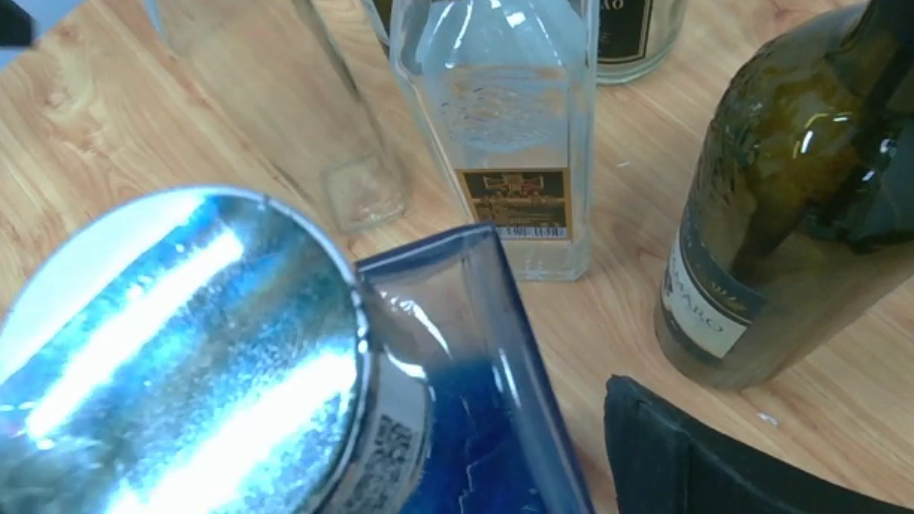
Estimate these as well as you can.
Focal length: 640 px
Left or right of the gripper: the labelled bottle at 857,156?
In the photo, the labelled bottle at 857,156 is found to the right of the gripper.
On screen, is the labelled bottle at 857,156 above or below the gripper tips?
In the camera image, the labelled bottle at 857,156 is above the gripper tips.
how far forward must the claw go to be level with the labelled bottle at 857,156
Counting only the direction the gripper points, the labelled bottle at 857,156 is ahead of the jaw tips by 4.5 centimetres.
